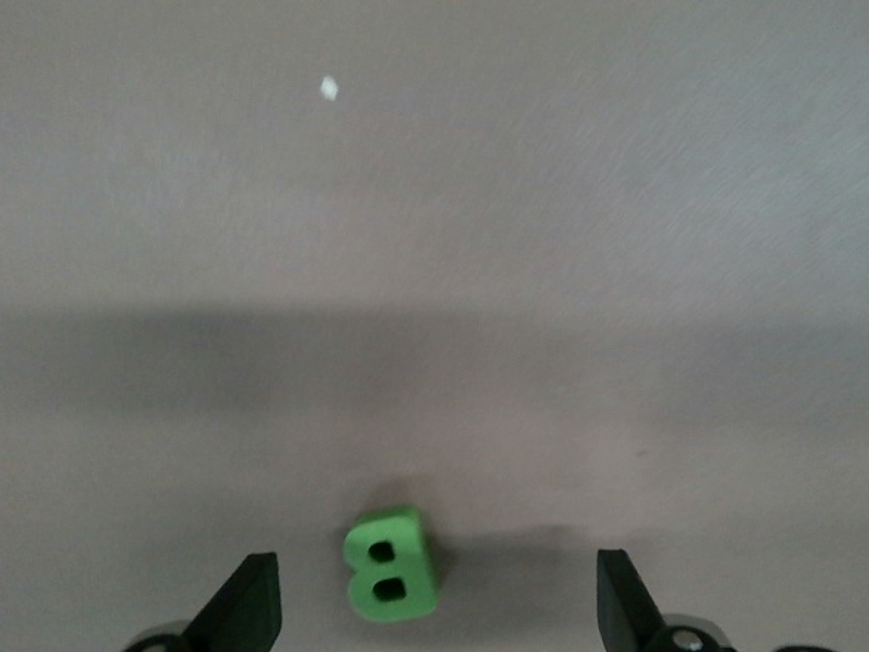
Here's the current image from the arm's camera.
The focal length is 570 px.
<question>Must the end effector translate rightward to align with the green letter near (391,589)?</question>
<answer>No.</answer>
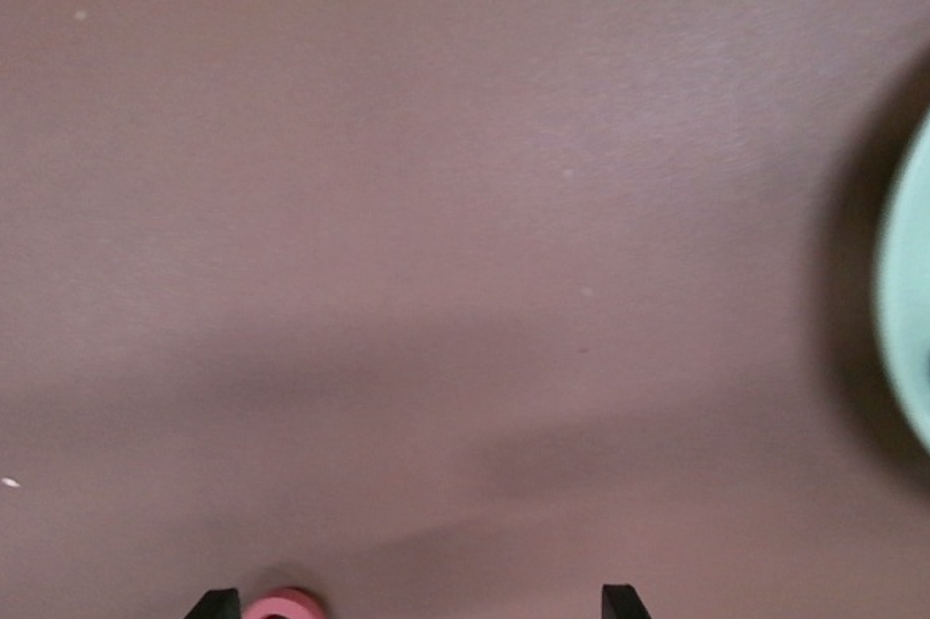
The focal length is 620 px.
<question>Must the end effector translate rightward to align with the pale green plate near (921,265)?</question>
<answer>Yes.</answer>
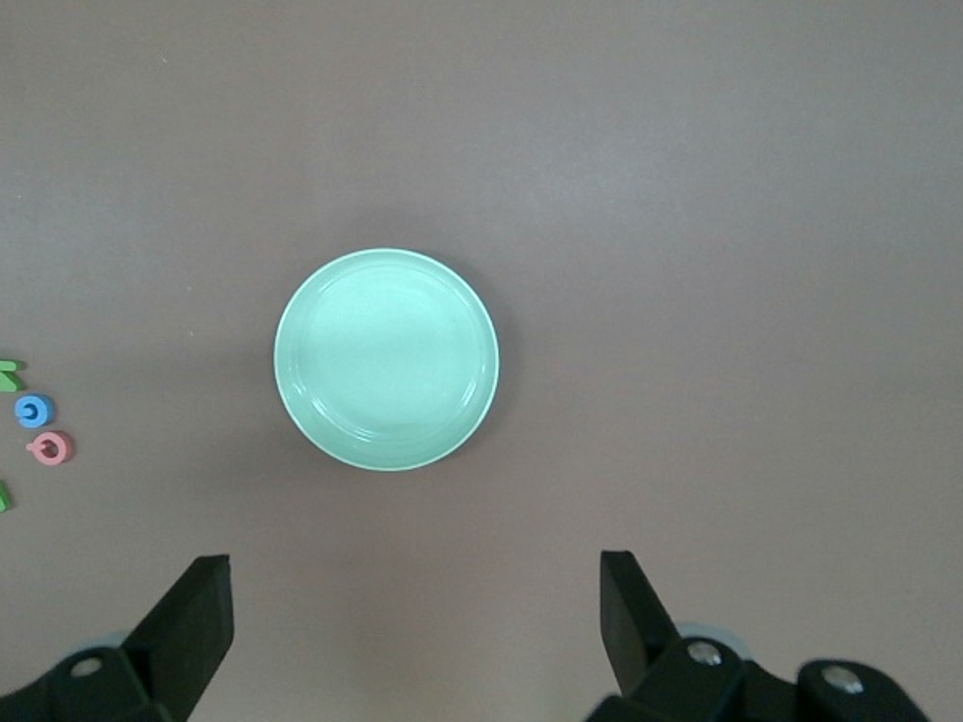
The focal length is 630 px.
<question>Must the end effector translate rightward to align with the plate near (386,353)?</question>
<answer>No.</answer>
